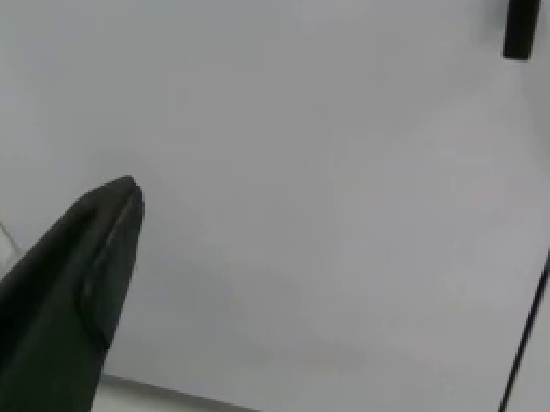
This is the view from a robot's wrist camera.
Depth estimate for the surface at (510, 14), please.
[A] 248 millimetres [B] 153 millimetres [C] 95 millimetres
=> A
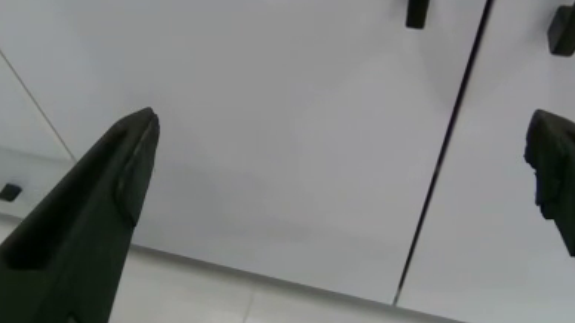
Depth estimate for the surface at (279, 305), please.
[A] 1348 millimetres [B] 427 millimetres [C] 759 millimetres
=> C
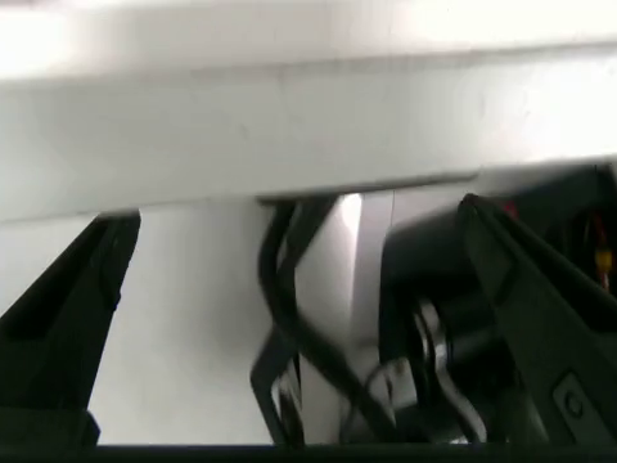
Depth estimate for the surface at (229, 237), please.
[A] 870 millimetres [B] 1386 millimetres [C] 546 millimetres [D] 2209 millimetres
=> C
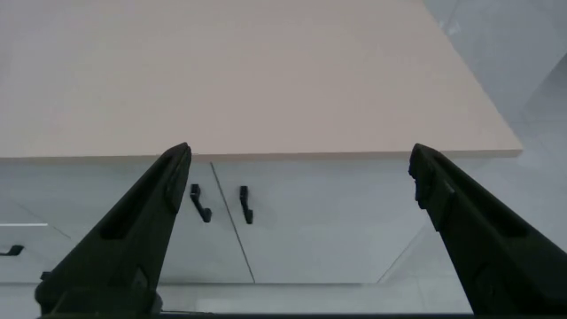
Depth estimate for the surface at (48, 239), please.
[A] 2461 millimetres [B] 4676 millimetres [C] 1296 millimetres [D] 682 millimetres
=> D
